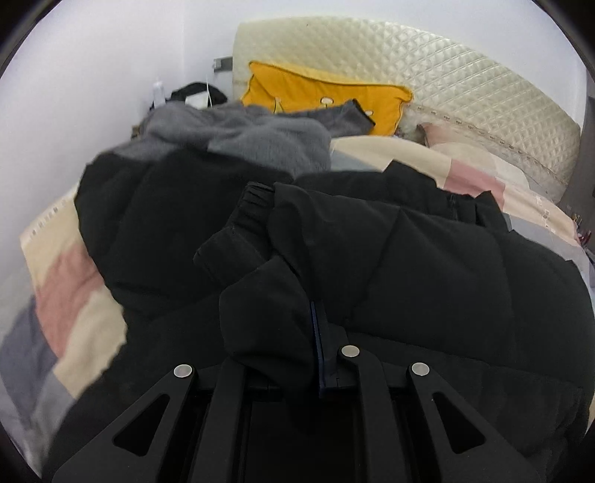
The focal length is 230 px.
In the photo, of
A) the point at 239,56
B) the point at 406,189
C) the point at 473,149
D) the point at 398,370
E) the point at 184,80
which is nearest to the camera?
the point at 398,370

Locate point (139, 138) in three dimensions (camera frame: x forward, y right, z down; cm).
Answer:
(42.2, -38.9, -27.5)

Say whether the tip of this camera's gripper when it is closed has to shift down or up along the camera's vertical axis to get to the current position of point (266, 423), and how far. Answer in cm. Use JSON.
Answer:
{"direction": "down", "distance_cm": 6.0}

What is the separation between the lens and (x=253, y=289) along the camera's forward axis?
80 millimetres

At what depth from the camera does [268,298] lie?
7.8 centimetres

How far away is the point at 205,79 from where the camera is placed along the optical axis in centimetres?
98.8

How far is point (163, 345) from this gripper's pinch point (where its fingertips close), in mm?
101

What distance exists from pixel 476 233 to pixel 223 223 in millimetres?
194

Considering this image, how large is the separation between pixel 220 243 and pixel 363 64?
3.073 ft

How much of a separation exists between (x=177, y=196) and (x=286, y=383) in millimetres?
172

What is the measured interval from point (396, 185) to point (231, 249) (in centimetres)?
21.3

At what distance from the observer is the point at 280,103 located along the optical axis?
27.24 inches

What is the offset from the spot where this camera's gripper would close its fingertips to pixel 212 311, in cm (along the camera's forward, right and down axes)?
(2.4, -6.1, 1.0)

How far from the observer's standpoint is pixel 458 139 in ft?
1.874

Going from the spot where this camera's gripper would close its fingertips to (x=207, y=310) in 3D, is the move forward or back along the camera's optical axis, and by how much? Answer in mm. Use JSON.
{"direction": "forward", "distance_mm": 25}

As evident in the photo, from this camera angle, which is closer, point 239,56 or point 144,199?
point 144,199

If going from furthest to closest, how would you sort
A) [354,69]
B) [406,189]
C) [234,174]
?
[354,69], [406,189], [234,174]

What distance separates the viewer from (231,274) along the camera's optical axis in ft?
0.291

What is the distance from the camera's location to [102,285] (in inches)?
7.86

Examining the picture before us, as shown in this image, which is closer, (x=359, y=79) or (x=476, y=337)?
(x=476, y=337)

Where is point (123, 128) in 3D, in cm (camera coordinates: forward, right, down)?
(81.9, -90.0, -62.8)

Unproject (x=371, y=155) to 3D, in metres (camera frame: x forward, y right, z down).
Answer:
(0.436, 0.161, -0.195)

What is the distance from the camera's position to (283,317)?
77mm

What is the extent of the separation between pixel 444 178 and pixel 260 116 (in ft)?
1.527

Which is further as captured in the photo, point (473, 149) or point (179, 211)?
point (473, 149)

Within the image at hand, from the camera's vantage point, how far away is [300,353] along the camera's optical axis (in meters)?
0.073

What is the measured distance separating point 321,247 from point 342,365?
0.206ft
